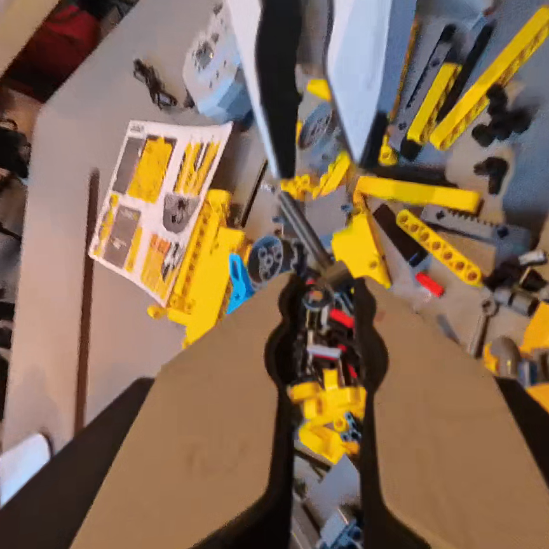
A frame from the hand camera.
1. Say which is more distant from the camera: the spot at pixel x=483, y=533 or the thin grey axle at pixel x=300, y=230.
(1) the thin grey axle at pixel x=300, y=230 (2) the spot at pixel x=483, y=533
(1)
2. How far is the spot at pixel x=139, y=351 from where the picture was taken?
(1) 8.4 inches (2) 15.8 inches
(2)
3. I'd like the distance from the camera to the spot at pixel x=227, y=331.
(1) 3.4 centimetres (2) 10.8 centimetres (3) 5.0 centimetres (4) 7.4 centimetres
(2)
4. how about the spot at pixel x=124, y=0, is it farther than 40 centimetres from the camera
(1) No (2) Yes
(2)
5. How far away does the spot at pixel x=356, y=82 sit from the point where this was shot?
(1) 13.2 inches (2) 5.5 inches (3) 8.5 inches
(2)
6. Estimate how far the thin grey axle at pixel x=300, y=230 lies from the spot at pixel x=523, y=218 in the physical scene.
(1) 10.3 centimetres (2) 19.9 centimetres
(1)
